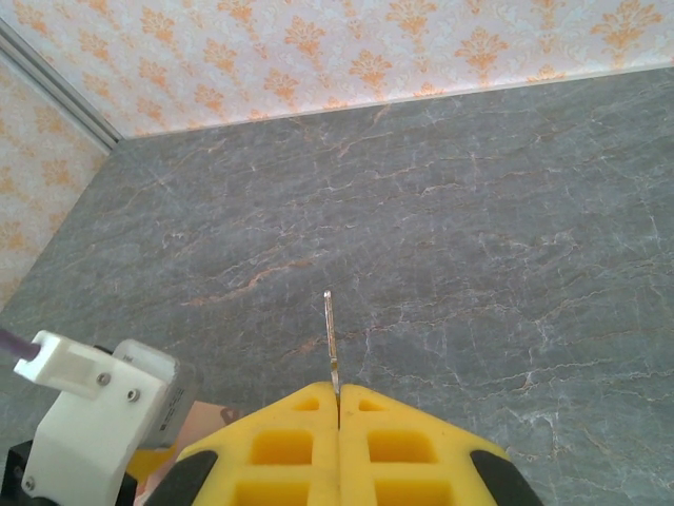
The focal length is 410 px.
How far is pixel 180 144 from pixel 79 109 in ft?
0.78

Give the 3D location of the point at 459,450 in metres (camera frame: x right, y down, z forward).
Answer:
(0.019, 0.031, 0.064)

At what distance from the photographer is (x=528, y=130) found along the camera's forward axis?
44.3cm

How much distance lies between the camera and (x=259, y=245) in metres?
0.50

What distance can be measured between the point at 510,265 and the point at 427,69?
0.30 metres

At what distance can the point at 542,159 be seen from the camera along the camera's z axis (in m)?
0.42

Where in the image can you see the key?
[331,337]

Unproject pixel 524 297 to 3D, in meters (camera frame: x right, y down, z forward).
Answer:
(0.156, 0.041, 0.347)

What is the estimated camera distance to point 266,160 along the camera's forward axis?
22.99 inches

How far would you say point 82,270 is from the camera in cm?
60.6

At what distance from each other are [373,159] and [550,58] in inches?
9.22

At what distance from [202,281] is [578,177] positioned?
42.4cm

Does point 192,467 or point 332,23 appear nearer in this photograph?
point 192,467

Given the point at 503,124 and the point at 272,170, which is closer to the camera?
the point at 503,124

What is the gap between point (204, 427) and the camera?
29.6cm

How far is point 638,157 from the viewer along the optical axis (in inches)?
14.89

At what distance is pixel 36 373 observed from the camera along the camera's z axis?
6.84 inches

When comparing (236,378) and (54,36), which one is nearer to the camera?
(236,378)
